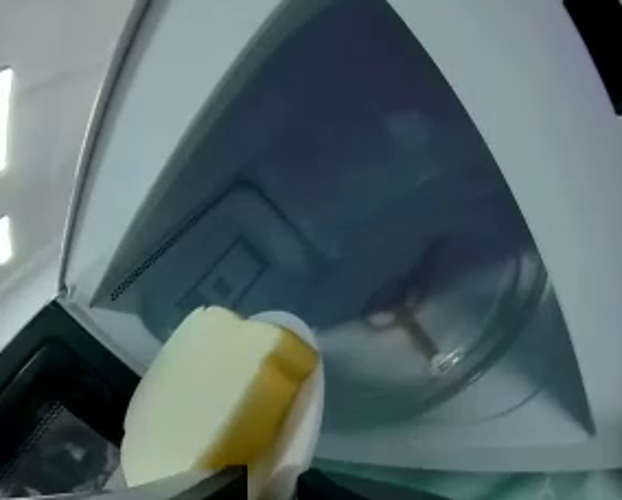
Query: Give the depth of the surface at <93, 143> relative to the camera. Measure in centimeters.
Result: I'd say 13.0 cm.
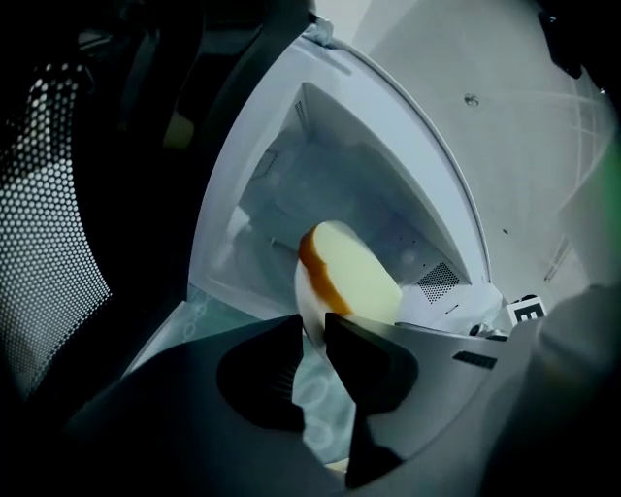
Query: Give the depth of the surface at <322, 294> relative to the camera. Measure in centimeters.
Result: I'd say 11.0 cm.
